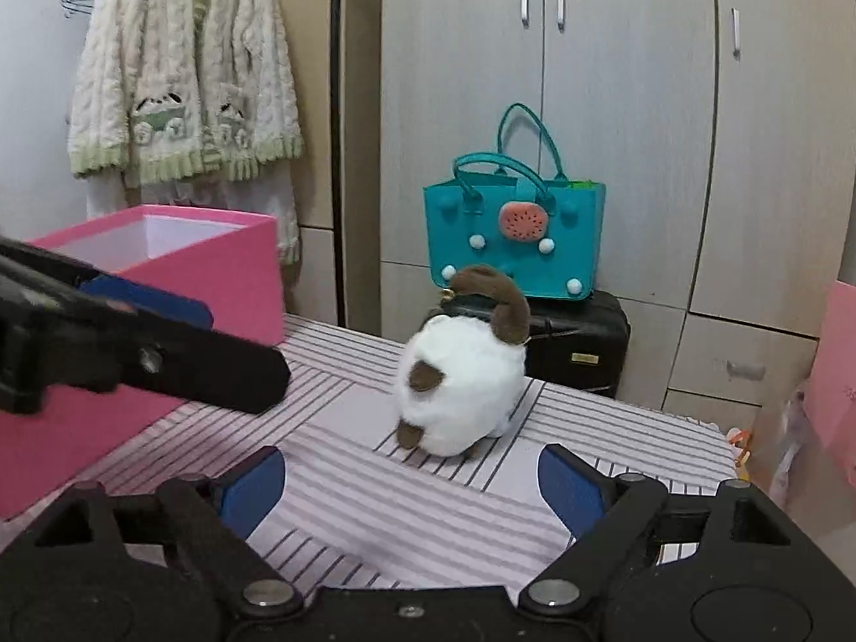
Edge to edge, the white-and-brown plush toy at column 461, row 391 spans 3 inches.
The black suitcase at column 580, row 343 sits 31 inches from the camera.
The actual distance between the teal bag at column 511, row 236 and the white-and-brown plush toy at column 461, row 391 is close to 23 inches.
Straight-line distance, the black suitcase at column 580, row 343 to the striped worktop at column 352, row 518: 25 inches.
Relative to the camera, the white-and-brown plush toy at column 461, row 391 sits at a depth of 10 inches.
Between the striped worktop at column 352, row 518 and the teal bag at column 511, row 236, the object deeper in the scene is the teal bag.
